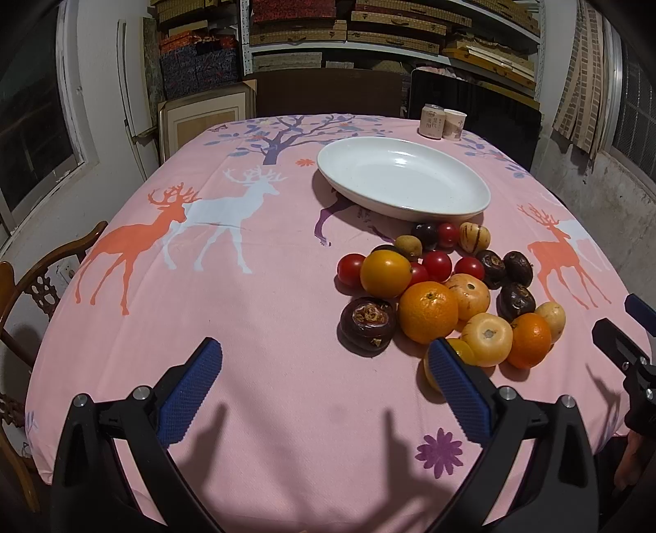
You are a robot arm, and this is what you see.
**Question:** When handing tools across in bottom-to-top image order, which of the dark purple fruit seen at <367, 321> or the paper cup passes over last?
**Answer:** the paper cup

**Question:** If every pixel's y were replaced by height minus y, which side would the paper cup land on, right or left?
**Answer:** right

**Question:** If the image were mistakenly rotated 180 degrees, which side of centre would the paper cup land on, left or right?
**Answer:** left

